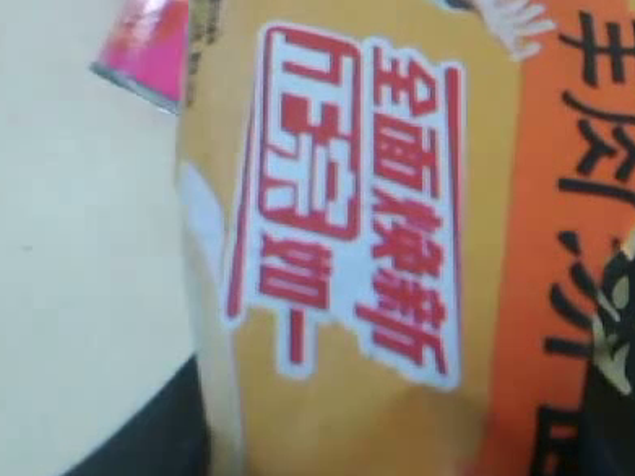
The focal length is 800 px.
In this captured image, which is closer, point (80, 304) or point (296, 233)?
point (296, 233)

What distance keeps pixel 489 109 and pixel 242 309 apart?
35mm

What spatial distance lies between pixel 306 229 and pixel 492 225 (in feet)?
0.066

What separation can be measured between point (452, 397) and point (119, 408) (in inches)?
9.34

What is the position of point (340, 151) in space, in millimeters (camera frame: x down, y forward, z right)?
(-9, 85, 2)

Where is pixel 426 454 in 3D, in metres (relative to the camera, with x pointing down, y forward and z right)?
(0.021, 0.081, 0.011)

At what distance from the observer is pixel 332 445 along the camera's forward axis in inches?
3.29

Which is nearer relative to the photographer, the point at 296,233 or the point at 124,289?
the point at 296,233

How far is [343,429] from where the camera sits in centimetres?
8.1

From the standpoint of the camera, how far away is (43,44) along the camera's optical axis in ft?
0.997

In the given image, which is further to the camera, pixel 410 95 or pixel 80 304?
pixel 80 304

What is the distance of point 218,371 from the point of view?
0.274ft

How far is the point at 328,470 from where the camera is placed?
7.9 cm

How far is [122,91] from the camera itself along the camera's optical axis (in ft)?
0.990

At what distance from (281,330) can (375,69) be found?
3.0 cm

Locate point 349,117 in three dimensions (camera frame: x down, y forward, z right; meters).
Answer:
(-0.013, 0.086, 0.003)

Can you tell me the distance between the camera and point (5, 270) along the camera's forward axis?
30.3cm

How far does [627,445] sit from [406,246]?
29mm

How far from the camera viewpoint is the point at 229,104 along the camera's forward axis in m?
0.087

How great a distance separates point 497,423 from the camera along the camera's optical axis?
0.271 ft
